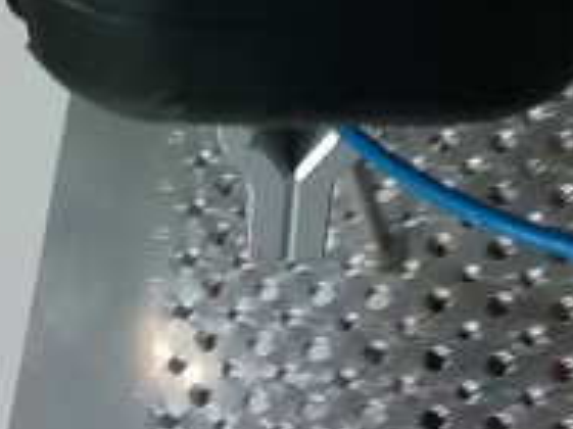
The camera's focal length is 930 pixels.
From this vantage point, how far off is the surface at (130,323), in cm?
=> 34.5
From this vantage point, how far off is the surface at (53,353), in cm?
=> 34.7
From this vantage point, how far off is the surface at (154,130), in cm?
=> 36.9
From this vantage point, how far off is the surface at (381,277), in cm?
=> 33.3
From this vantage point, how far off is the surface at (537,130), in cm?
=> 33.9
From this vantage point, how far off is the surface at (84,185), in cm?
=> 36.6
